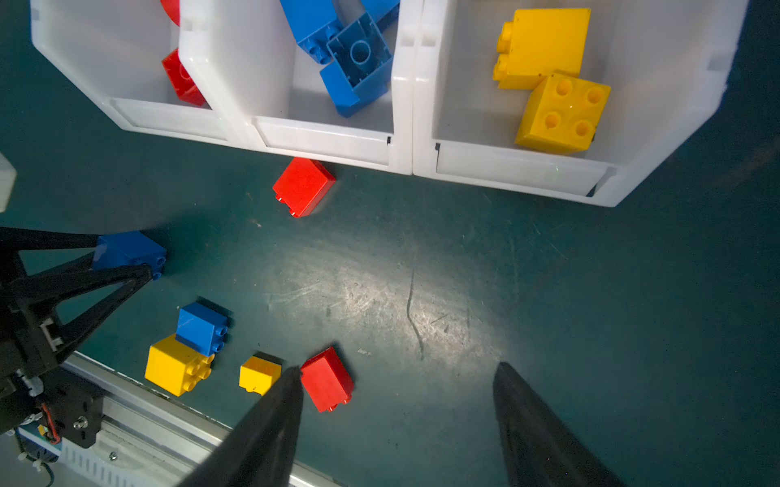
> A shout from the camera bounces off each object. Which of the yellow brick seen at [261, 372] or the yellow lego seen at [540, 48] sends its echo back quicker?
the yellow lego
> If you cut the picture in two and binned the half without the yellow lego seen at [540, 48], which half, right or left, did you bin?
left
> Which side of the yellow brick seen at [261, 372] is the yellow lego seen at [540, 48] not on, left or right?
left
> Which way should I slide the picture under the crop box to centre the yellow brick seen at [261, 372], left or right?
right
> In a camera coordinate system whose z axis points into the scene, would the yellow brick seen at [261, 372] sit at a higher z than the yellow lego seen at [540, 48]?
yes
